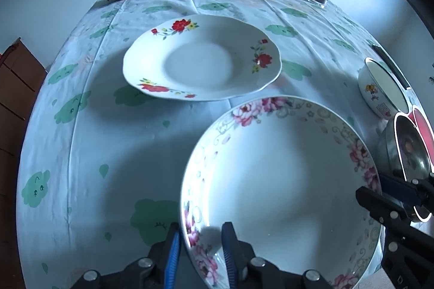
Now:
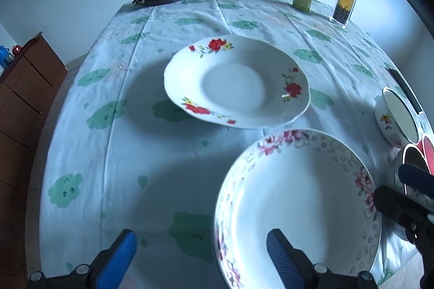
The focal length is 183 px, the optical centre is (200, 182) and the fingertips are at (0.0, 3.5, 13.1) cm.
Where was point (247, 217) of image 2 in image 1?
[222, 196]
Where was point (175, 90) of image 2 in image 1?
[134, 72]
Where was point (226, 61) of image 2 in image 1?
[191, 40]
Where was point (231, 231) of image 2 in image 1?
[203, 213]
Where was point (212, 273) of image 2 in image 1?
[184, 264]
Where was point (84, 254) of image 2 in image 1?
[55, 254]
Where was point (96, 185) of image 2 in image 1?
[62, 180]
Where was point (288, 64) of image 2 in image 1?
[257, 36]
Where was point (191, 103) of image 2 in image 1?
[150, 83]
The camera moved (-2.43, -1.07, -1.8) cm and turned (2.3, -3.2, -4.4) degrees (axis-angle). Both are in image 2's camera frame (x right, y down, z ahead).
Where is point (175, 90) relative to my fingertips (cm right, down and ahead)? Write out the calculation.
Match in image 1: (134, 72)
Lens distortion: too large to triangulate
Depth ≈ 18.9 cm
Right of the camera ≈ -2.9 cm
Down from the camera ≈ -10.5 cm
Offset = (right, down, depth) - fingertips = (-2.9, -10.5, 18.9) - (0.0, 3.5, 13.1) = (-2.9, -14.0, 5.8) cm
Between the fingers? no
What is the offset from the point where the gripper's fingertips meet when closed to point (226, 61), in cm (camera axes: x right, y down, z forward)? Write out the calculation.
Match in image 1: (191, 40)
Lens distortion: too large to triangulate
Depth ≈ 22.3 cm
Right of the camera ≈ 3.7 cm
Down from the camera ≈ -17.6 cm
Offset = (right, down, depth) - fingertips = (3.7, -17.6, 22.3) - (0.0, 3.5, 13.1) = (3.7, -21.1, 9.2) cm
Between the fingers? no
